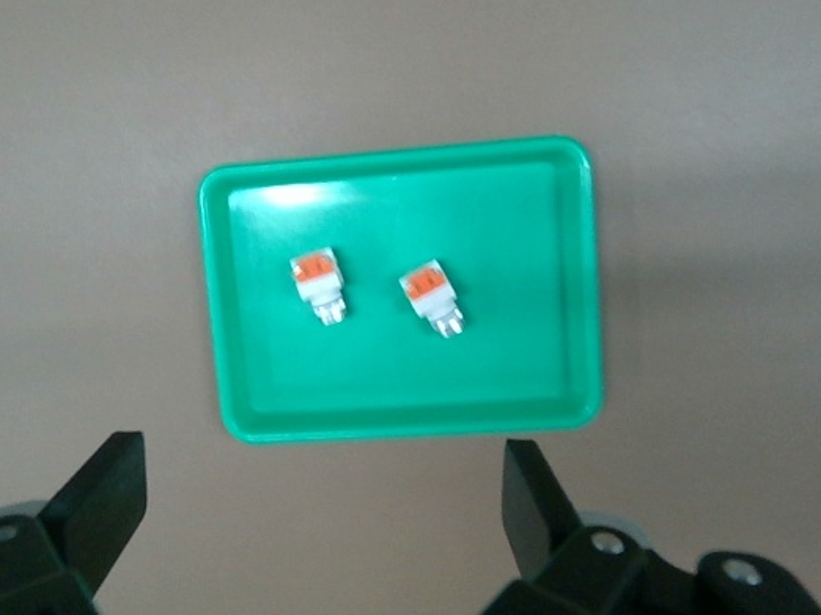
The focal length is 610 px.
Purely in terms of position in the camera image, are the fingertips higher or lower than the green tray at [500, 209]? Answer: lower
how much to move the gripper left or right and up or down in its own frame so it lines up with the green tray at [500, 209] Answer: right 13.1 cm, up 5.9 cm
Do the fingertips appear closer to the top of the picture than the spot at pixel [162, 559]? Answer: yes
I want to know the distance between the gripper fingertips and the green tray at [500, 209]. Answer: 40.8 cm
